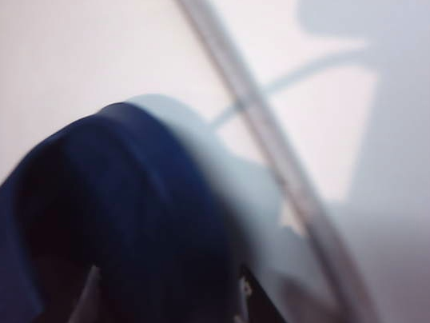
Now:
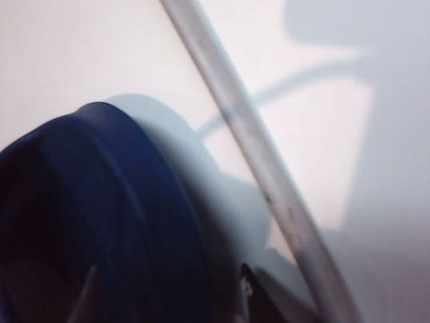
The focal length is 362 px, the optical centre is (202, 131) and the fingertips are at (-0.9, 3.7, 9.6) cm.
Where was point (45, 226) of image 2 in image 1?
[71, 221]
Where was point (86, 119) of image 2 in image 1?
[112, 118]
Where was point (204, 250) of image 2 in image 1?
[224, 233]
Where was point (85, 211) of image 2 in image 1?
[108, 206]
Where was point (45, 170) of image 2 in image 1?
[70, 168]
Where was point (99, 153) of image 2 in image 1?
[125, 148]
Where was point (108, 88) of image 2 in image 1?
[126, 90]
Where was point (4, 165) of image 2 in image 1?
[30, 165]
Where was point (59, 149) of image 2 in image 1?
[83, 147]
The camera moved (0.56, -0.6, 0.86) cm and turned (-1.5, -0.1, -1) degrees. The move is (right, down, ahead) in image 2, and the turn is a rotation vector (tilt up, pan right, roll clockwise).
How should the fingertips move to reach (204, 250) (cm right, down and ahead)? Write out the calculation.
In image 1: (224, 233)
Lens distortion: small
Corrected for the turn = (224, 233) rotated by (1.5, 0.1, 1) degrees = (223, 223)
Disparity in y = 223 - 250 = -27 px
Pixels from centre = 223 - 131 = 92 px
Depth = (focal length × move down - pixels from centre × move ahead) / disparity = (362 × (-0.6) - 92 × 0.86) / (-27) = (-217.2 - 79.12) / (-27) = -296.32 / (-27) = 11.0 cm
Right of the camera = (x - centre x) × depth / focal length = (204 - 202) × 11.0 / 362 = 0.1 cm
Down from the camera = (y - centre y) × depth / focal length = (250 - 131) × 11.0 / 362 = 3.6 cm
From the fingertips = (right, down, depth) - fingertips = (0.1, 3.6, 11.0) - (-0.9, 3.7, 9.6) = (1.0, -0.1, 1.4) cm
Between the fingers? maybe
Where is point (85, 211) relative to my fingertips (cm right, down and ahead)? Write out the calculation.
In image 1: (108, 206)
Lens distortion: small
Corrected for the turn = (108, 206) rotated by (1.5, 0.1, 1) degrees = (108, 195)
Disparity in x = 108 - 85 = 23 px
Pixels from centre = 108 - 202 = -94 px
Depth = (focal length × move right - pixels from centre × move ahead) / disparity = (362 × 0.56 - (-94) × 0.86) / 23 = (202.72 - (-80.84)) / 23 = 283.56 / 23 = 12.3 cm
Right of the camera = (x - centre x) × depth / focal length = (85 - 202) × 12.3 / 362 = -4.0 cm
Down from the camera = (y - centre y) × depth / focal length = (211 - 131) × 12.3 / 362 = 2.7 cm
From the fingertips = (right, down, depth) - fingertips = (-4.0, 2.7, 12.3) - (-0.9, 3.7, 9.6) = (-3.1, -1.0, 2.7) cm
Between the fingers? no
